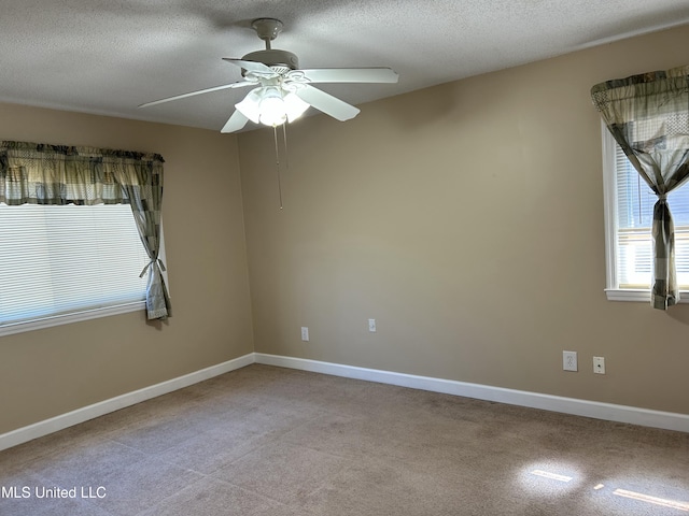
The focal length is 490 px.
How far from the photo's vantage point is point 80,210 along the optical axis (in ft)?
12.2

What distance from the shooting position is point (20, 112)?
3.41 meters

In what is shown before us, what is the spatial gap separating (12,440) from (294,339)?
7.48 ft

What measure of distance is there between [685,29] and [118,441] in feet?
13.9

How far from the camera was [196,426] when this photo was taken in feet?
11.3

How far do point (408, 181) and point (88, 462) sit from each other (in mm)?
2873

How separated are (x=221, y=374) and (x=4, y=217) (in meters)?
2.22

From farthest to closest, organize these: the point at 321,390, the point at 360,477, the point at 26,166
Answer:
the point at 321,390 → the point at 26,166 → the point at 360,477

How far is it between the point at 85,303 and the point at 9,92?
154cm

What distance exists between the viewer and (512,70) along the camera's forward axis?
329cm

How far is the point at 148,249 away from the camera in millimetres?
4062

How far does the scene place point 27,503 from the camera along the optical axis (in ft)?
8.46

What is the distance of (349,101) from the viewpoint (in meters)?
3.94

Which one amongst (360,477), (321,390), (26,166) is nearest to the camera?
(360,477)

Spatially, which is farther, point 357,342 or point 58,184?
point 357,342

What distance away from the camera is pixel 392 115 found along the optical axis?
3848 millimetres

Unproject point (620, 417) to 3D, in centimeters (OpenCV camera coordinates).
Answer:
(172, 100, 307)

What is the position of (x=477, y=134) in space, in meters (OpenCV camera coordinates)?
(0.94, -0.87, 3.47)

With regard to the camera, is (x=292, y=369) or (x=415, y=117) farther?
(x=292, y=369)

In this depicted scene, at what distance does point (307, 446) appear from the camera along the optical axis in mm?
3023

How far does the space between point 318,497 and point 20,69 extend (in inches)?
112

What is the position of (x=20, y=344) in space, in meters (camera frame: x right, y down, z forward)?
(-2.22, 0.59, 3.38)

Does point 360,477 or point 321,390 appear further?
point 321,390
